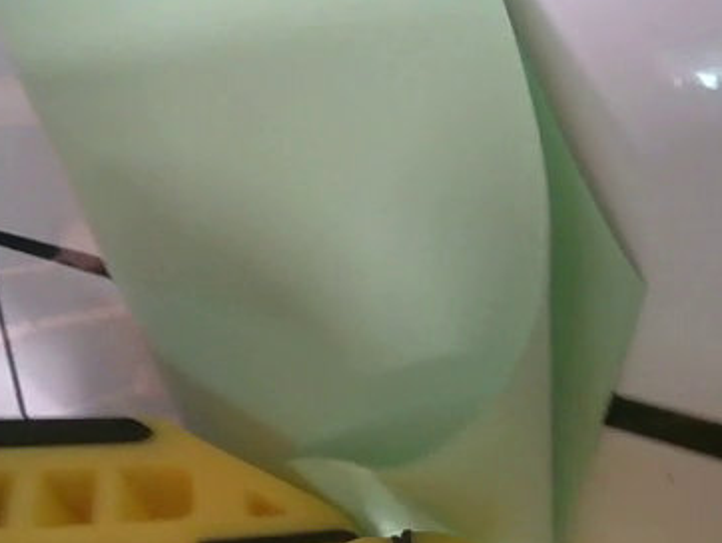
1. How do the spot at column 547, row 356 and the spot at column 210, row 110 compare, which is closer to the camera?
the spot at column 547, row 356
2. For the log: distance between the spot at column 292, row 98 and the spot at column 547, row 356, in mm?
46 mm
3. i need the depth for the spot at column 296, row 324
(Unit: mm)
112 mm
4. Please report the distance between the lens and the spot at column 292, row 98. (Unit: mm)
100 mm
